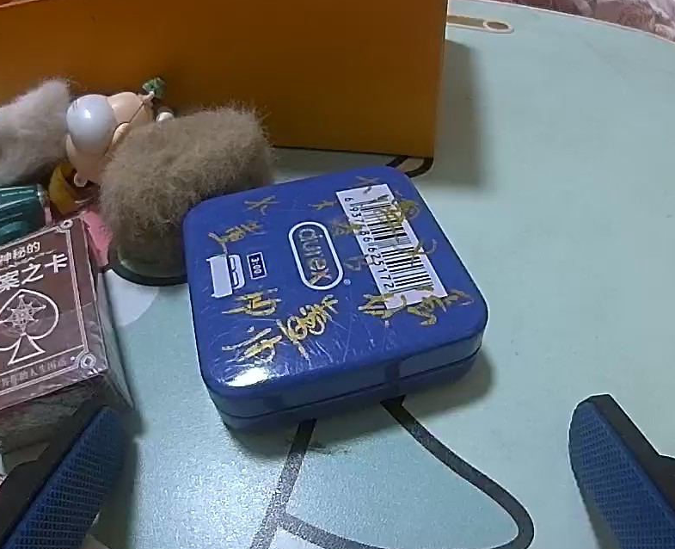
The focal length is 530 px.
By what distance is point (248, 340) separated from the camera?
0.112 meters

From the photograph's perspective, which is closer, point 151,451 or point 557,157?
point 151,451

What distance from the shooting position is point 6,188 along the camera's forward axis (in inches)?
6.38

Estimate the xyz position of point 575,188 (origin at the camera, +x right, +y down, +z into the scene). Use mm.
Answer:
(88, -31, 178)

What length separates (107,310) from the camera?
5.29 inches

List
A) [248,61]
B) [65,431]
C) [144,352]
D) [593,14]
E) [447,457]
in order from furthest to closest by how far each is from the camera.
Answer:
[593,14]
[248,61]
[144,352]
[447,457]
[65,431]

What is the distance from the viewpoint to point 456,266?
0.123 meters

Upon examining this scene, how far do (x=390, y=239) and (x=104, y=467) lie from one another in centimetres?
8.5

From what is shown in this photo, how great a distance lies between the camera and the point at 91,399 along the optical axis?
10.9 cm

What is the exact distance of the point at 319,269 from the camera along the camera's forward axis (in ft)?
0.407

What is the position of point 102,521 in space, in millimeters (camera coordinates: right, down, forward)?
(-53, 57, 102)

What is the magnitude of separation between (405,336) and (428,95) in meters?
0.094

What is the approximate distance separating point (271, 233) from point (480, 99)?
0.140 meters

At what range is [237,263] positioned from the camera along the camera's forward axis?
4.99 inches

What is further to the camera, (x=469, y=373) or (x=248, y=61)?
(x=248, y=61)

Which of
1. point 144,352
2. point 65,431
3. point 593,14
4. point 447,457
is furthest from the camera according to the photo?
point 593,14

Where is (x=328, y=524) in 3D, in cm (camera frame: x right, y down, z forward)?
(-0.2, 5.3, 10.3)

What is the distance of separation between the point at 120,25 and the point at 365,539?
0.175 meters

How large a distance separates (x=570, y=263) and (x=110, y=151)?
0.504 ft

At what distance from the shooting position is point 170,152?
151 millimetres

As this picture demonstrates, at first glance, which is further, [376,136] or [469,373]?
[376,136]

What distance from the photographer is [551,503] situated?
103 mm

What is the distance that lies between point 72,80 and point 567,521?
0.713 feet
